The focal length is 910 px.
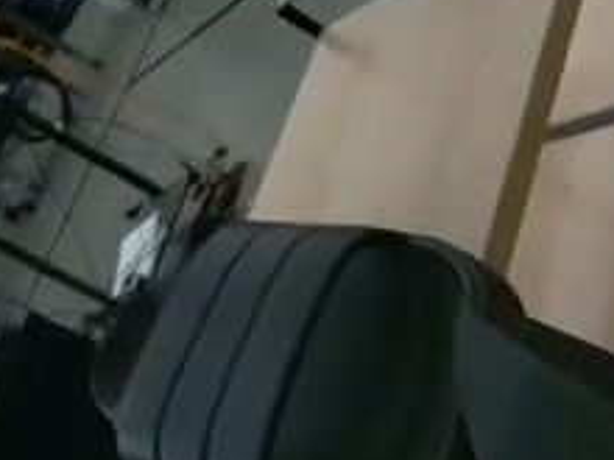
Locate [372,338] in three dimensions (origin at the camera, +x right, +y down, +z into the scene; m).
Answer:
(0.018, 0.033, 0.287)

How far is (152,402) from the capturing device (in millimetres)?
318

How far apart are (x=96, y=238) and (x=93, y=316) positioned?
41.9 centimetres

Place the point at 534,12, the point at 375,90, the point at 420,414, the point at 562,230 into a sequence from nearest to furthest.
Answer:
1. the point at 420,414
2. the point at 534,12
3. the point at 375,90
4. the point at 562,230

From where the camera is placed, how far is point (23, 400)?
256.7cm

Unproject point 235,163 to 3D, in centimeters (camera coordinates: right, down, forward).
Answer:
(-26.8, -24.4, 331.0)

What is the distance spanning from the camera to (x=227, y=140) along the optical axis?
11.356ft

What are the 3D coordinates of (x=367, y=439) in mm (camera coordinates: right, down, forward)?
(16, 61, 275)

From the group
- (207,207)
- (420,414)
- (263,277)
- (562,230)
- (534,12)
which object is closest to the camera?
(420,414)

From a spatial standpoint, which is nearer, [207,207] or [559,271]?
[559,271]

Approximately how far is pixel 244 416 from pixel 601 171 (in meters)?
0.320

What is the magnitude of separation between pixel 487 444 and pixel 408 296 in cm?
18.8

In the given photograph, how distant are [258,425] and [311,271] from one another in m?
0.053

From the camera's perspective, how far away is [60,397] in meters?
2.624

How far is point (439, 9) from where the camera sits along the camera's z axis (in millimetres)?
444

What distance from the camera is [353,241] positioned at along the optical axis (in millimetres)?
304

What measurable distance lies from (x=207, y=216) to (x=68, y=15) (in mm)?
2142

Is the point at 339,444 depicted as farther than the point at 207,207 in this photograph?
No

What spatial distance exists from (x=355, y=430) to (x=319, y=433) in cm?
1.1

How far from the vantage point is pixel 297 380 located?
0.930 feet

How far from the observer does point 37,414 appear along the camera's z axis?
2584mm

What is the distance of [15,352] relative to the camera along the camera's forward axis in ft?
8.467

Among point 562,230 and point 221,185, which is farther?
point 221,185
